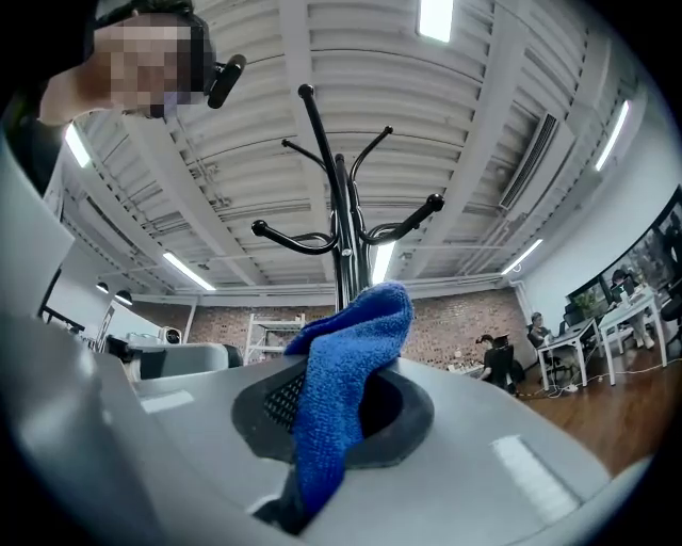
**What's the distance from my viewpoint to the point at x=432, y=262?
Options: 326 centimeters | 680 centimeters**
326 centimeters

**What's the distance from my viewpoint to the point at x=242, y=227?
Options: 793 centimeters | 122 centimeters | 228 centimeters | 425 centimeters**
228 centimeters

**What's the distance from my viewpoint to the point at x=452, y=167?
Options: 409 centimeters | 153 centimeters | 250 centimeters | 669 centimeters**
153 centimeters

